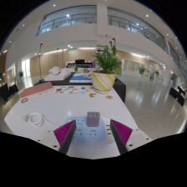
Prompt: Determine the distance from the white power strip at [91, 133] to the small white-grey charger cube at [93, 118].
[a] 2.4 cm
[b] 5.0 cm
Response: b

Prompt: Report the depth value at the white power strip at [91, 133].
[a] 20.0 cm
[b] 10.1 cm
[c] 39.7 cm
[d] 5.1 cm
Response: a

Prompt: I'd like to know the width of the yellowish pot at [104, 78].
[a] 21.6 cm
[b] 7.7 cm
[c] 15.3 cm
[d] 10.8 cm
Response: c

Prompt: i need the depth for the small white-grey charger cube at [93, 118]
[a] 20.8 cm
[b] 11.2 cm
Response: a

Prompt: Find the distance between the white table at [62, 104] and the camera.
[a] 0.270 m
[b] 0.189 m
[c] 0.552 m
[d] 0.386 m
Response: d

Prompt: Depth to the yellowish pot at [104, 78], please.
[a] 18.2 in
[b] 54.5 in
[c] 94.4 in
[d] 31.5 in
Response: a

